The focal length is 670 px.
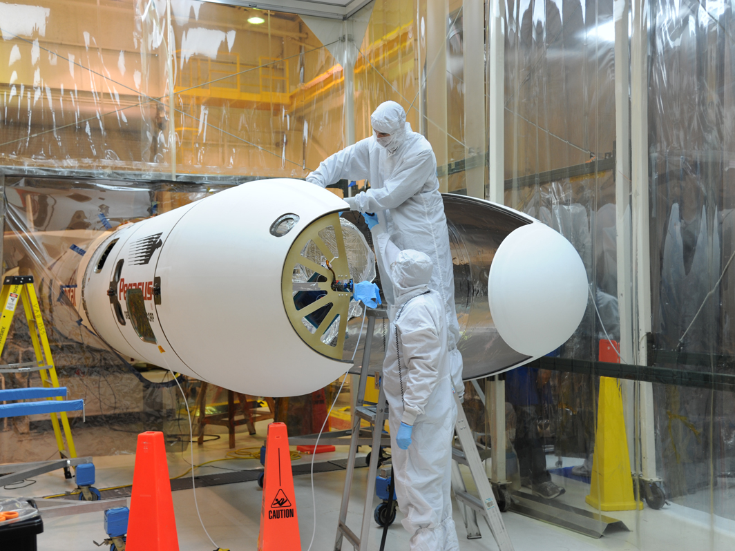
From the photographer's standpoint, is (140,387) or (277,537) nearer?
(277,537)

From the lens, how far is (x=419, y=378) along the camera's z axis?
2.91 metres

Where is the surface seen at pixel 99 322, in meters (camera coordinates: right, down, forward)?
(-1.99, 0.35, 4.92)

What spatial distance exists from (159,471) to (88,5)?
4447 mm

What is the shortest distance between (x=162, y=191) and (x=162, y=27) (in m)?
1.49

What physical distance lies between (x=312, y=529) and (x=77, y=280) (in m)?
2.89

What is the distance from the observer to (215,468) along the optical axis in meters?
5.48

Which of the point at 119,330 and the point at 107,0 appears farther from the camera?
the point at 107,0

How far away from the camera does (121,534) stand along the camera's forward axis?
3.31 meters

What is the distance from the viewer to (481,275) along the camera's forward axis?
4.12m

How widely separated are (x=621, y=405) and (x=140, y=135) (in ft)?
14.8

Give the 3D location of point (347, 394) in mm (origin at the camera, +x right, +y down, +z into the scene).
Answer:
(-201, 1172, 6556)

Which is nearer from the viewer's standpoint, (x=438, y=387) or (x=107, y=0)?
(x=438, y=387)

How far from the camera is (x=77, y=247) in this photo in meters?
5.68

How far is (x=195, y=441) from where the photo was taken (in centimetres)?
625

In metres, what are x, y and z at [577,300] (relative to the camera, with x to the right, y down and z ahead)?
(1.07, 0.13, 3.42)

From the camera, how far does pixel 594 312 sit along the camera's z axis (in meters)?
3.86

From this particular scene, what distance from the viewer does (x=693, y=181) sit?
340cm

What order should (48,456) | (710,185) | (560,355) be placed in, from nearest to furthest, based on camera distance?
(710,185) < (560,355) < (48,456)

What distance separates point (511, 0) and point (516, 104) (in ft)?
2.22

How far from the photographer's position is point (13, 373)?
5.69m

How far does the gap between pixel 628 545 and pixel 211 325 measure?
8.10ft

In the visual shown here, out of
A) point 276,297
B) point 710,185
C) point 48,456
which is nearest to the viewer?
point 276,297
